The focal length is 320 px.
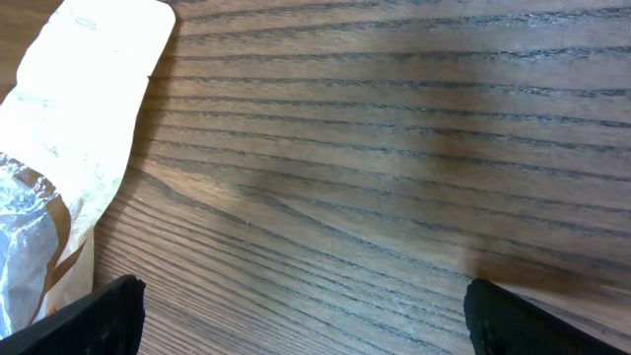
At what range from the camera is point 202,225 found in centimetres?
14.2

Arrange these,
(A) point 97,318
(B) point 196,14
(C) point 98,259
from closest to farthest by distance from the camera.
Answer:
(A) point 97,318 < (B) point 196,14 < (C) point 98,259

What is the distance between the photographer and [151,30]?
119mm

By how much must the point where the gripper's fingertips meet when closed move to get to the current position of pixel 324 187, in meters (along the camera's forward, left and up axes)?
(0.022, -0.005, 0.031)

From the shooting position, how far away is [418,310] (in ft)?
0.376

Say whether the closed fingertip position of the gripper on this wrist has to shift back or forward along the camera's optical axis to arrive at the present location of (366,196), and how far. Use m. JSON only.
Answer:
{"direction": "forward", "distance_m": 0.017}

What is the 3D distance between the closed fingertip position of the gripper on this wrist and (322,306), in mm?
38

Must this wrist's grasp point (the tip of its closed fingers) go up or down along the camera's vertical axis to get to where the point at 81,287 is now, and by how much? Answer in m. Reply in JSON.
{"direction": "down", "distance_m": 0.025}

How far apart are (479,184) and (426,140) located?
2.1cm

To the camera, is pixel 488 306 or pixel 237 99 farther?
pixel 237 99

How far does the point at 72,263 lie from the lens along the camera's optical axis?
15.1 centimetres

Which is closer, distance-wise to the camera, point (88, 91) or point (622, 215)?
point (622, 215)

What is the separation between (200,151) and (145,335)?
11.5 cm

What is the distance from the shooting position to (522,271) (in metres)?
0.100

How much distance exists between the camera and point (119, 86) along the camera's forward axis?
4.60 inches

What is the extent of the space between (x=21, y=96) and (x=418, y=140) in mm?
145

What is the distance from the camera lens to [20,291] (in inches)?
5.29

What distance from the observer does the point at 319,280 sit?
126mm

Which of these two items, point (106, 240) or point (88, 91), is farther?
point (106, 240)

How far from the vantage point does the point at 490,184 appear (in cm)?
9.7

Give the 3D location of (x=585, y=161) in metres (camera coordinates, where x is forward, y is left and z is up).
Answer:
(0.088, -0.075, 0.004)

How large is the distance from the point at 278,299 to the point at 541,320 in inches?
3.75

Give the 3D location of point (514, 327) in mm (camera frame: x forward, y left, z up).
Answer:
(73, -47, -35)

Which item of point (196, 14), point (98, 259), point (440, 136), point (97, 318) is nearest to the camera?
point (97, 318)

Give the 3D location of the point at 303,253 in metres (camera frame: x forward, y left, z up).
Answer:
(0.126, 0.004, -0.031)

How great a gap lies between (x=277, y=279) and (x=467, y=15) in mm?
115

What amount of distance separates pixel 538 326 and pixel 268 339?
0.110 metres
